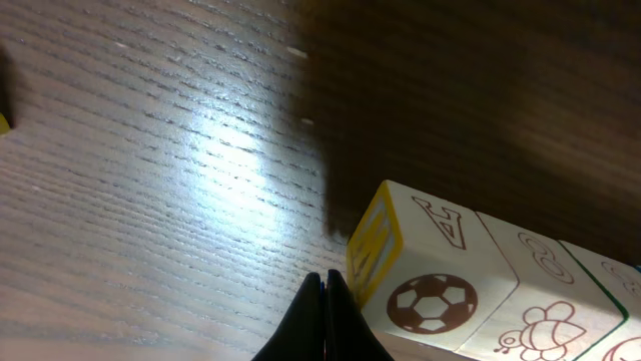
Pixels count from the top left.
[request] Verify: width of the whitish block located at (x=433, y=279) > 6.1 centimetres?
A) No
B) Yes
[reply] A)
